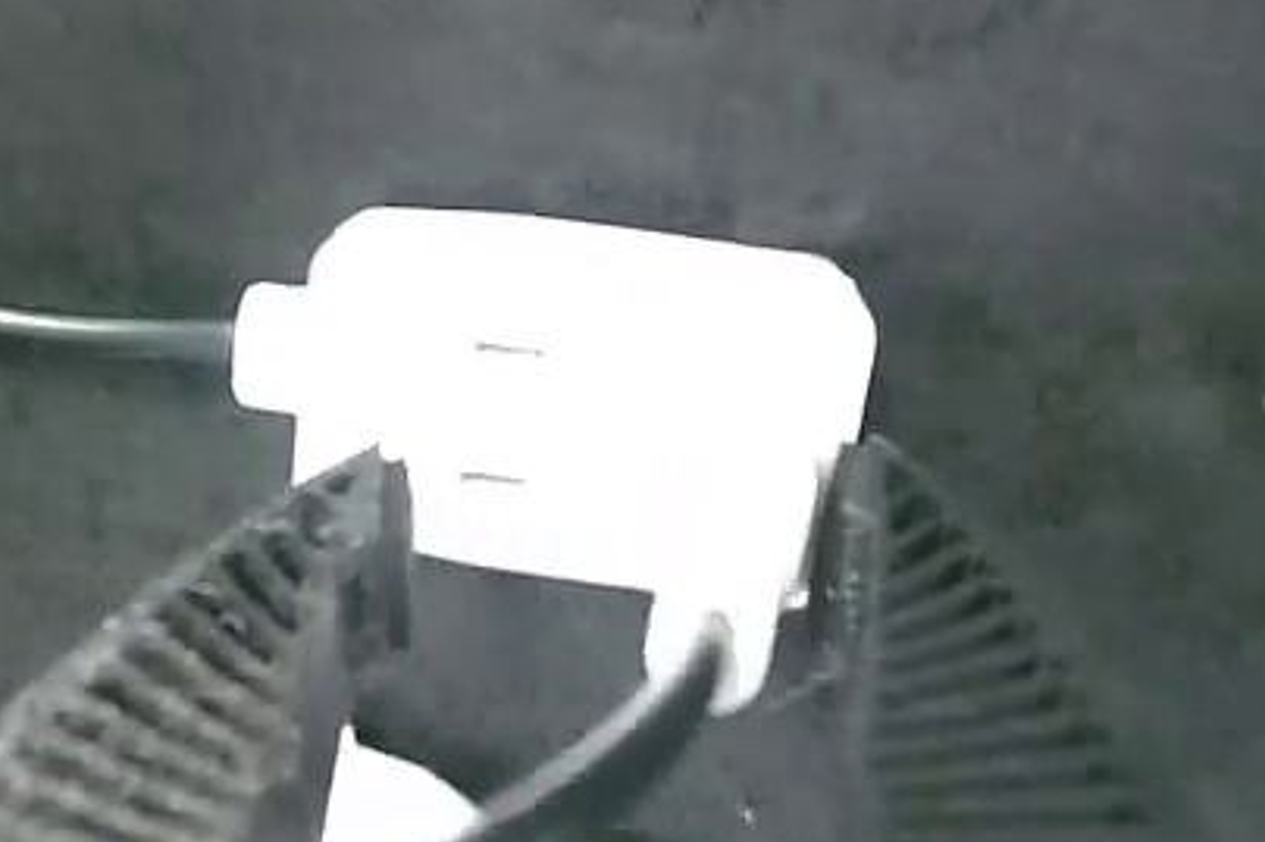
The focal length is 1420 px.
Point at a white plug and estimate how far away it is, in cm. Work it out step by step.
Pixel: (621, 408)
Endpoints: (255, 284), (818, 503)
Span in pixels = sqrt((818 - 255)^2 + (503 - 284)^2) = 604 px
Actual span ≈ 5.8 cm
Depth = focal length * actual span / span in pixels = 1420 * 5.8 / 604 = 13.6 cm
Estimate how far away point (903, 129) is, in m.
0.132
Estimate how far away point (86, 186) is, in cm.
14.1
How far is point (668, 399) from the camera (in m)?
0.124
